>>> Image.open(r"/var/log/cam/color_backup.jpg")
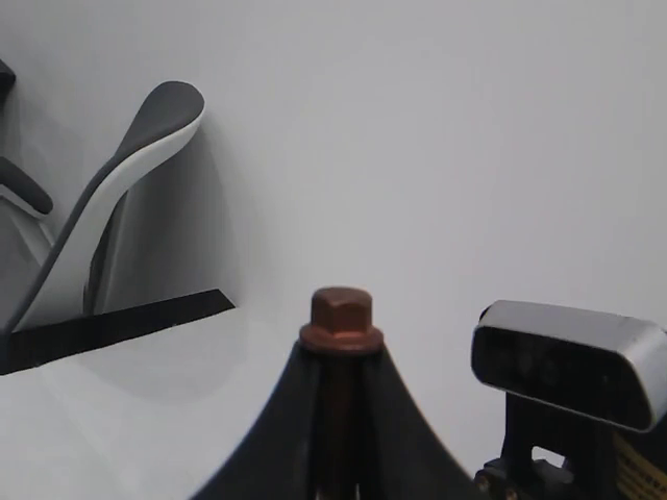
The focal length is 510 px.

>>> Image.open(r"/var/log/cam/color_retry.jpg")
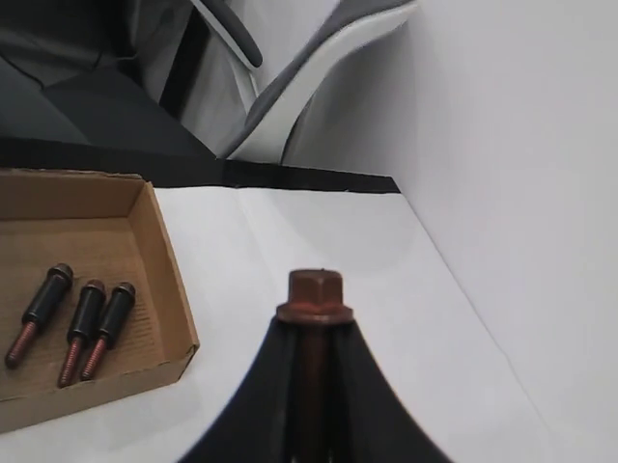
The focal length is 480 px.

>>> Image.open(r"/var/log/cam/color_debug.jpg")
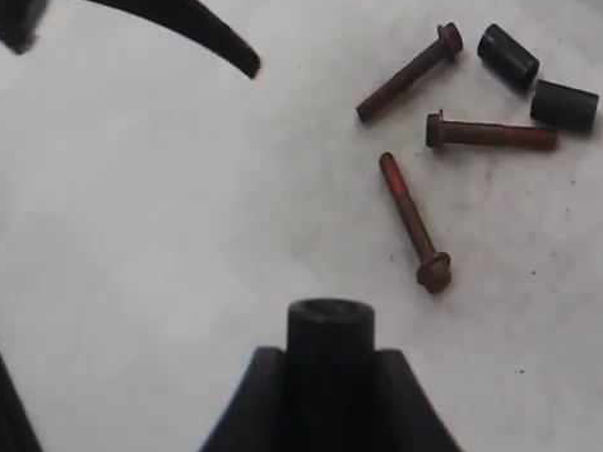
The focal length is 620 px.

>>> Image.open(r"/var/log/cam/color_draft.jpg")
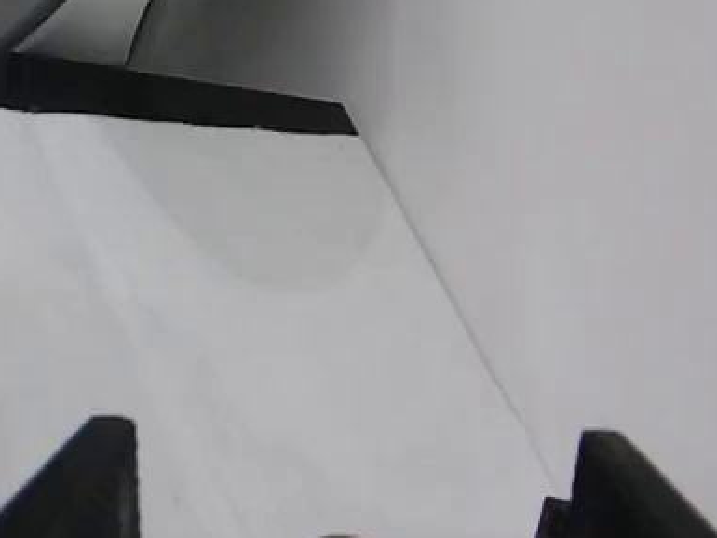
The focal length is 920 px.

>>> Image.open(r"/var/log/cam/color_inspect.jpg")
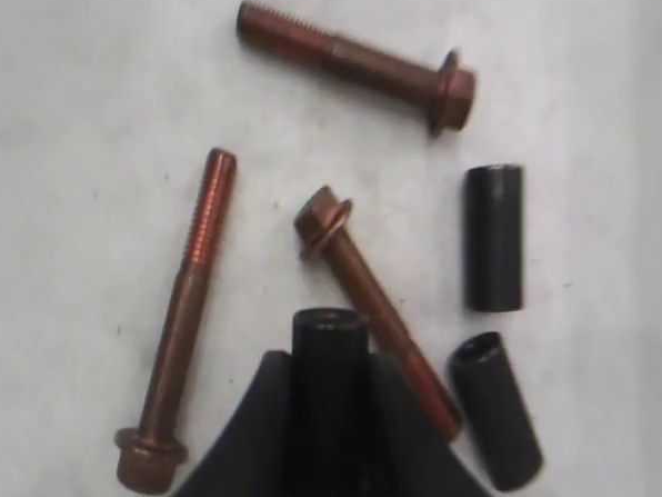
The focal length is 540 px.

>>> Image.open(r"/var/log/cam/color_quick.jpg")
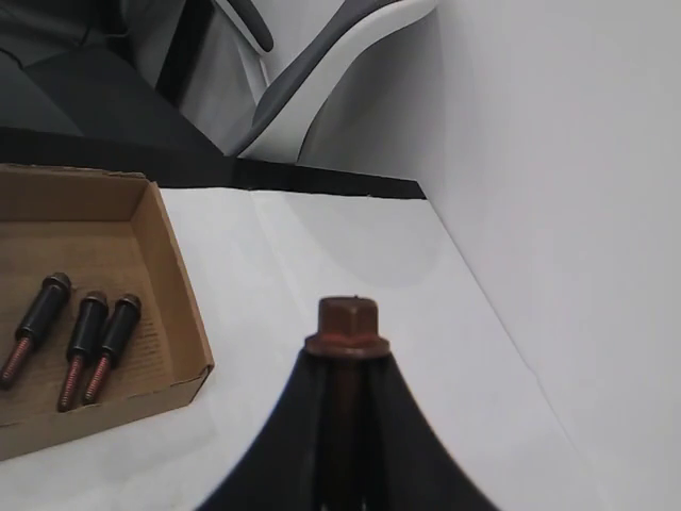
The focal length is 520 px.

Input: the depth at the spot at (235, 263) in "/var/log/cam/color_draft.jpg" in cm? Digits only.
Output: 51
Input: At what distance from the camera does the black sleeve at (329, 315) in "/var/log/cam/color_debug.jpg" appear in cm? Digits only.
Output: 11
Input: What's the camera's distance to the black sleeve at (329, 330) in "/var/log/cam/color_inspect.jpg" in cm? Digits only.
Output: 10
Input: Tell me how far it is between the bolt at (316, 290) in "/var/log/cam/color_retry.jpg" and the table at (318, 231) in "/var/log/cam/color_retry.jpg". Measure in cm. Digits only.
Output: 41
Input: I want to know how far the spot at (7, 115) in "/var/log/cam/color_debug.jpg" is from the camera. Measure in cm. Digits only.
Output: 45
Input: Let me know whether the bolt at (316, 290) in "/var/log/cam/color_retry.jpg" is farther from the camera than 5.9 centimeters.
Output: Yes.
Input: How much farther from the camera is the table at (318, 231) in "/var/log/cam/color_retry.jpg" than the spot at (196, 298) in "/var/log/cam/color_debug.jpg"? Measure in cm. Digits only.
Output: 15
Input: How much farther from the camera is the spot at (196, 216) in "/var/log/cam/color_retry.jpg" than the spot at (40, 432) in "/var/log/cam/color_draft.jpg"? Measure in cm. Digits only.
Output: 8
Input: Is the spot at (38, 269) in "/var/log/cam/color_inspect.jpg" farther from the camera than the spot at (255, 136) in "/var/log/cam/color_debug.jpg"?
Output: No.
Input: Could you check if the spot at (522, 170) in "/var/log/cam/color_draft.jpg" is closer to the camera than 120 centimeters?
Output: Yes.
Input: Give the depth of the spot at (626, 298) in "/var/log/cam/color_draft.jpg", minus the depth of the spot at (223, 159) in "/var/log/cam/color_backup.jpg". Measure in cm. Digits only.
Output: -17
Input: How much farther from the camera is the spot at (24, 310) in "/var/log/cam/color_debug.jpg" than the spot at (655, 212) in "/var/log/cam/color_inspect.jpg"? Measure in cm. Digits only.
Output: 21
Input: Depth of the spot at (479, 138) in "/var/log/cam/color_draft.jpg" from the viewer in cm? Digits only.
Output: 61
